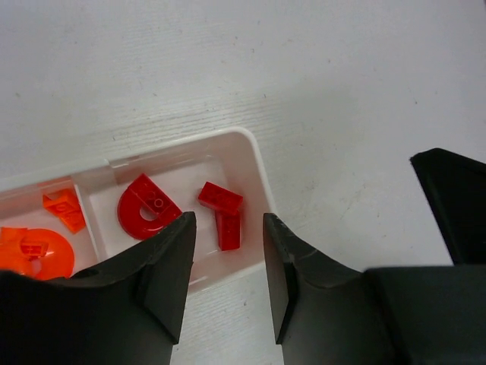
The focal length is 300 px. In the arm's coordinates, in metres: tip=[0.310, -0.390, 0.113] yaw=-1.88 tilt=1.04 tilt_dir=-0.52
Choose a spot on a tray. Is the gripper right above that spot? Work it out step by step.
Tray: pixel (259, 171)
Where the gripper would land: (195, 220)
Error right in the picture ≈ 0.034 m
Error up in the picture ≈ 0.033 m
Picture right, in the arm's axes = (cos(yaw), sin(yaw)) = (cos(-1.88), sin(-1.88)) = (-0.304, -0.953)
Picture up, in the arm's axes = (-sin(yaw), cos(yaw)) = (0.953, -0.304)
Move = error right × picture right + error up × picture up = 0.034 × (-0.304, -0.953) + 0.033 × (0.953, -0.304) = (0.021, -0.042) m
Goal = tip + move = (0.310, -0.390) + (0.021, -0.042) = (0.331, -0.432) m
Distance to move = √(0.021² + (-0.042)²) = 0.047 m
Lined up (within 0.02 m)? 0.047 ≥ 0.02, so no
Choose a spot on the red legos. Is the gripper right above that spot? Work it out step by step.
Red legos: pixel (220, 198)
Where the gripper would land: (195, 220)
Error right in the picture ≈ 0.016 m
Error up in the picture ≈ 0.017 m
Picture right, in the arm's axes = (cos(yaw), sin(yaw)) = (cos(-1.88), sin(-1.88)) = (-0.304, -0.953)
Picture up, in the arm's axes = (-sin(yaw), cos(yaw)) = (0.953, -0.304)
Move = error right × picture right + error up × picture up = 0.016 × (-0.304, -0.953) + 0.017 × (0.953, -0.304) = (0.011, -0.020) m
Goal = tip + move = (0.310, -0.390) + (0.011, -0.020) = (0.321, -0.410) m
Distance to move = √(0.011² + (-0.020)²) = 0.023 m
Lined up (within 0.02 m)? 0.023 ≥ 0.02, so no
